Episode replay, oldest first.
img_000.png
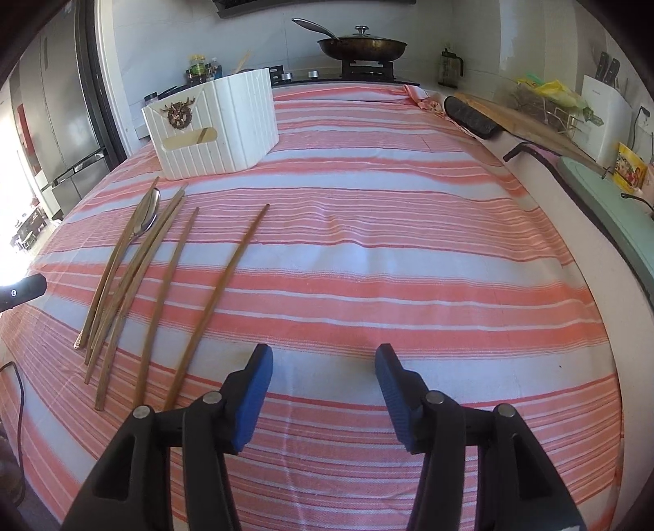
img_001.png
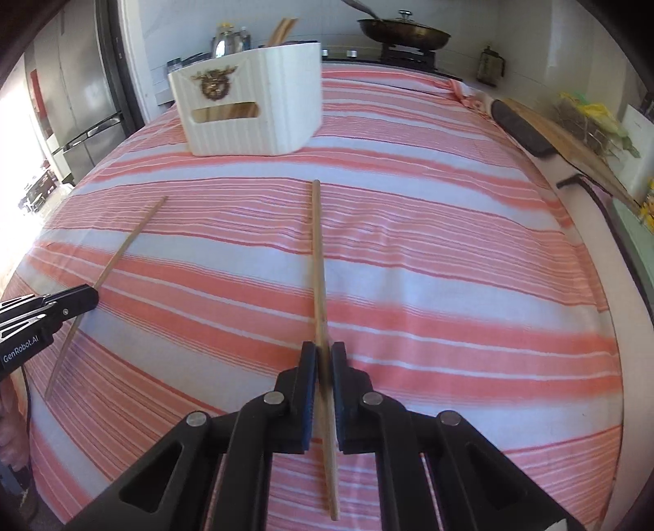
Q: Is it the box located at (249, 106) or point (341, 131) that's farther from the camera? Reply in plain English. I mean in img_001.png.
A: Point (341, 131) is the farther one.
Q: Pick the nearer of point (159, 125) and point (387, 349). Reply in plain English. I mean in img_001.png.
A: Looks like point (387, 349).
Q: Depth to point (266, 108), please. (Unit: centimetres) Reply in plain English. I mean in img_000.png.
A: 27.0 cm.
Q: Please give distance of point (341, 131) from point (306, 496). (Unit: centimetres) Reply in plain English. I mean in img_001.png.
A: I get 34.8 cm.
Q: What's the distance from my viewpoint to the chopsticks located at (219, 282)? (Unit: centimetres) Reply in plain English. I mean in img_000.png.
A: Roughly 16.1 cm from the viewpoint.
